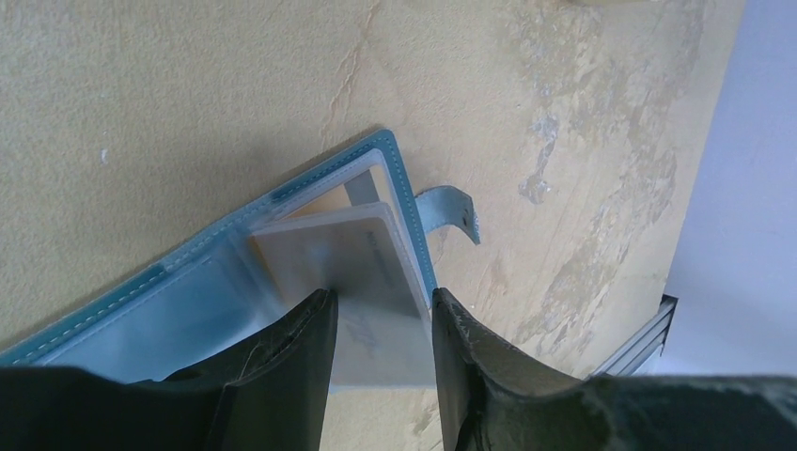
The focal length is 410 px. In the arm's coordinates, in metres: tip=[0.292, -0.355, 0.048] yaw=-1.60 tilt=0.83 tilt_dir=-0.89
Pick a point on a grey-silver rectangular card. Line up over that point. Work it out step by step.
Grey-silver rectangular card: pixel (329, 245)
Going straight down, the gripper lands at: (383, 297)
Offset right in the picture ≈ -0.017 m
Offset up in the picture ≈ 0.023 m
Picture right, in the arm's axes = (cos(yaw), sin(yaw)) = (cos(-1.60), sin(-1.60)) = (-0.029, -1.000)
Picture up, in the arm's axes = (-sin(yaw), cos(yaw)) = (1.000, -0.029)
Move = offset right * picture right + offset up * picture up = -0.017 * (-0.029, -1.000) + 0.023 * (1.000, -0.029) = (0.023, 0.016) m
Goal = tip + move = (0.292, -0.355) + (0.023, 0.016) = (0.315, -0.339) m
Length of the move = sqrt(0.023^2 + 0.016^2) = 0.028 m
Lined up before moving (within 0.02 m)? 0.028 >= 0.02, so no
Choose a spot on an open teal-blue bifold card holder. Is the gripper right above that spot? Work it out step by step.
Open teal-blue bifold card holder: pixel (170, 305)
Going straight down, the gripper lands at: (383, 297)
Offset right in the picture ≈ -0.063 m
Offset up in the picture ≈ 0.004 m
Picture right, in the arm's axes = (cos(yaw), sin(yaw)) = (cos(-1.60), sin(-1.60)) = (-0.029, -1.000)
Picture up, in the arm's axes = (-sin(yaw), cos(yaw)) = (1.000, -0.029)
Move = offset right * picture right + offset up * picture up = -0.063 * (-0.029, -1.000) + 0.004 * (1.000, -0.029) = (0.006, 0.063) m
Goal = tip + move = (0.292, -0.355) + (0.006, 0.063) = (0.298, -0.292) m
Length of the move = sqrt(0.006^2 + 0.063^2) = 0.063 m
Lined up (within 0.02 m)? 0.063 >= 0.02, so no
